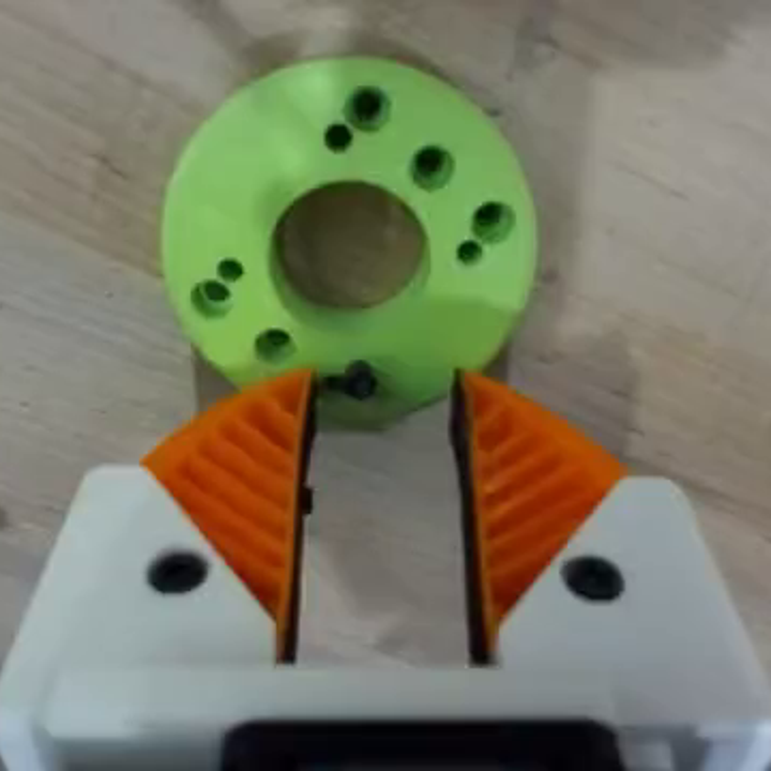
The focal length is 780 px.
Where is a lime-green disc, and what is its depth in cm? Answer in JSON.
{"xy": [345, 118], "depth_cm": 18.5}
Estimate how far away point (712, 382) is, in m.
0.23
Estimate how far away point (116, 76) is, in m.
0.19
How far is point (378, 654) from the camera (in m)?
0.27
